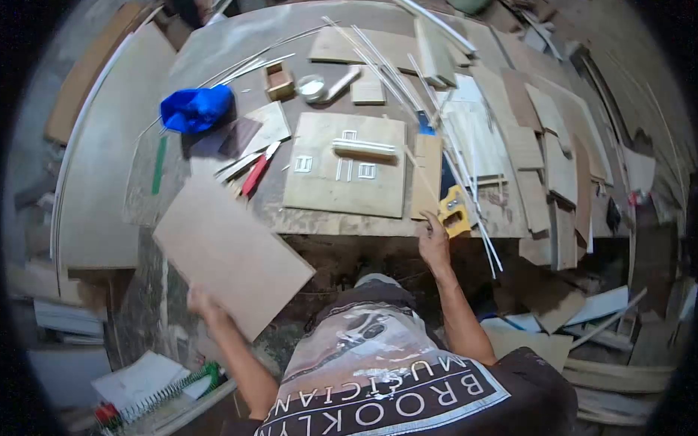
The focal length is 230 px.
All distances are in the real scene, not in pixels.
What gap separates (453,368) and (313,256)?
1159 mm

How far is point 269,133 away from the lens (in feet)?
2.16

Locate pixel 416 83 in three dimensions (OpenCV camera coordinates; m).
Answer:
(0.232, -0.472, 0.677)

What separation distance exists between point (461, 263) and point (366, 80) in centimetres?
126.4

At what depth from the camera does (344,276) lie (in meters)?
1.37

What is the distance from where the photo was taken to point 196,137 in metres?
0.66

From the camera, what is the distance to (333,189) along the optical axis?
0.63m

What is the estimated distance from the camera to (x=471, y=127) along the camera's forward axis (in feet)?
2.12

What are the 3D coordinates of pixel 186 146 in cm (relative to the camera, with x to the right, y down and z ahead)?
(-59.6, -26.7, 66.0)

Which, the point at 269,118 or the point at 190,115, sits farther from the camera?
the point at 269,118

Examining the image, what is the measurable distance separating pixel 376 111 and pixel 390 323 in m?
0.61

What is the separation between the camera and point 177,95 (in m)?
0.51

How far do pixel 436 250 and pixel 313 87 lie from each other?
0.60 metres

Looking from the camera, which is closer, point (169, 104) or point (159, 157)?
point (169, 104)

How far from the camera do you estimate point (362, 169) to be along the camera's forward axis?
0.64m

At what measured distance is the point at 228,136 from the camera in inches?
25.97

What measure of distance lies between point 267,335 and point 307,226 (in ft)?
3.68

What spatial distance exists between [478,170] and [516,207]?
0.670ft

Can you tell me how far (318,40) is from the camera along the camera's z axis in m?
0.71

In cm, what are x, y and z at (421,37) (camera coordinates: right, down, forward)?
(29.6, -76.0, 70.2)

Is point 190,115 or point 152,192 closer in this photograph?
point 190,115
